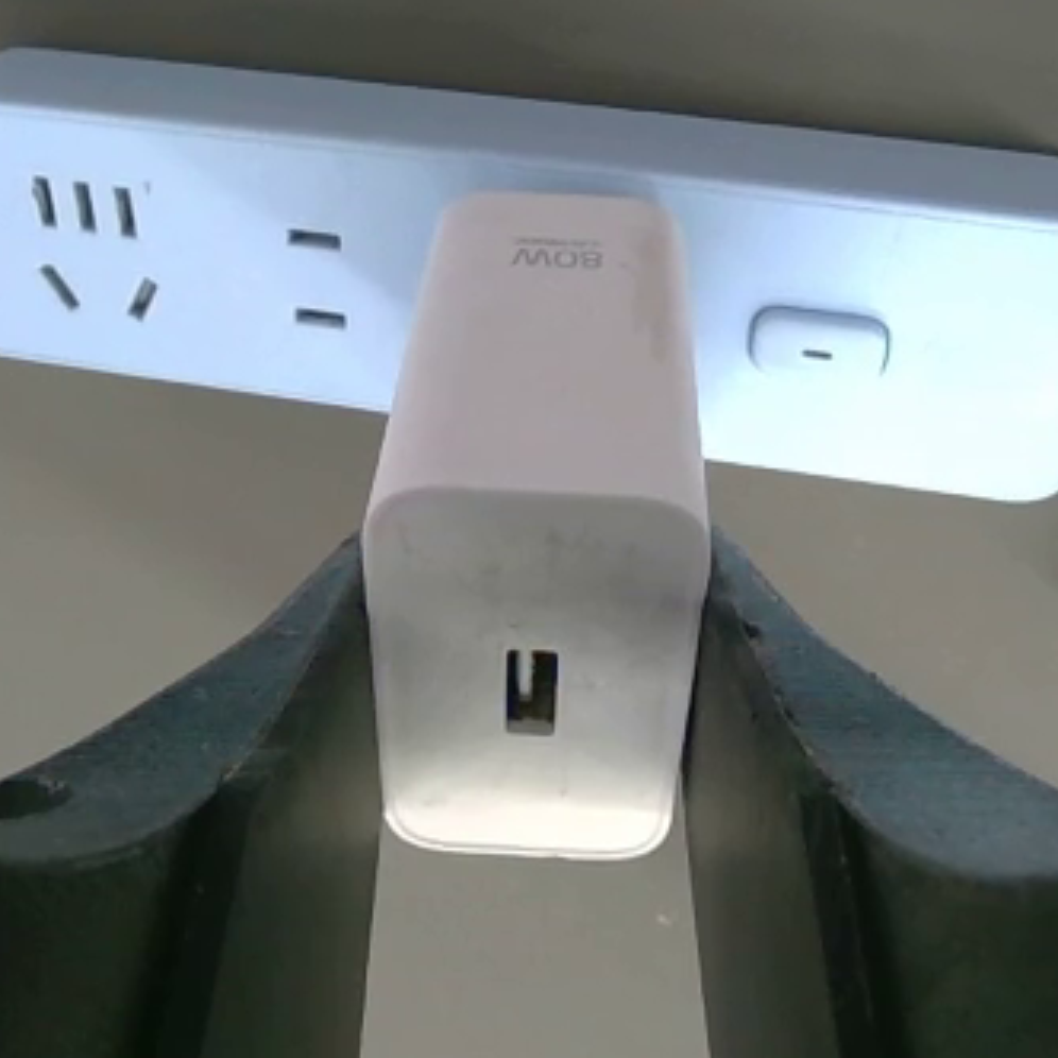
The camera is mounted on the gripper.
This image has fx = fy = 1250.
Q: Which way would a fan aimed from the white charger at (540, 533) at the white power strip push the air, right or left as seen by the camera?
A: right
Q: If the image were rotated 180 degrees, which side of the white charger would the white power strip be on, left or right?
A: left
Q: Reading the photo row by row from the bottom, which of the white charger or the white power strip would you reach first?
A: the white charger
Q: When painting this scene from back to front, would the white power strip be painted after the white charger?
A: no
